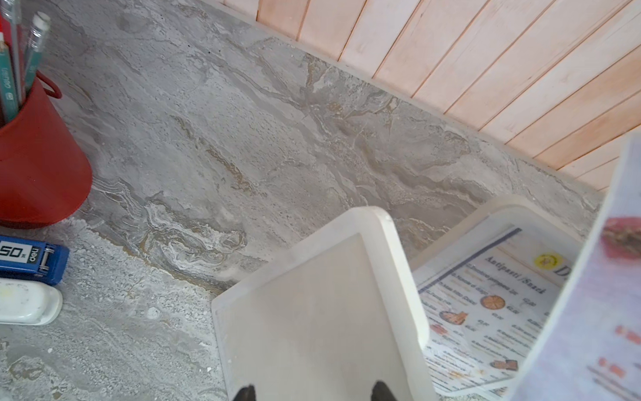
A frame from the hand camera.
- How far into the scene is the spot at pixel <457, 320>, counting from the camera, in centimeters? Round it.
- Depth: 23 centimeters.
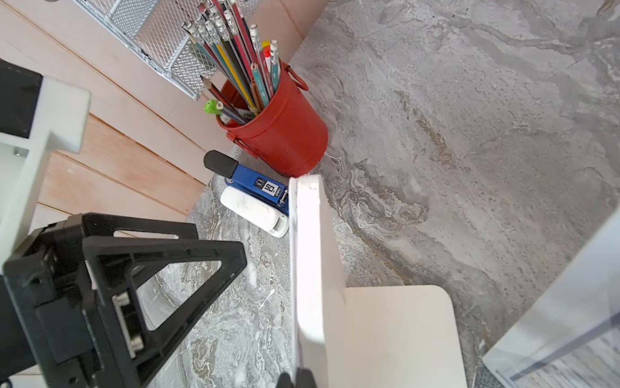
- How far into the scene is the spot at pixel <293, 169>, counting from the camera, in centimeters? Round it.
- Depth: 40 centimeters.
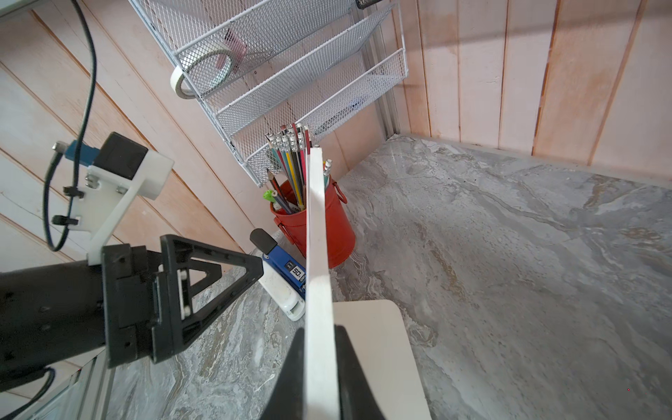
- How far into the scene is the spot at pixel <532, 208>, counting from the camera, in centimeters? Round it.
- Depth: 30 centimeters.
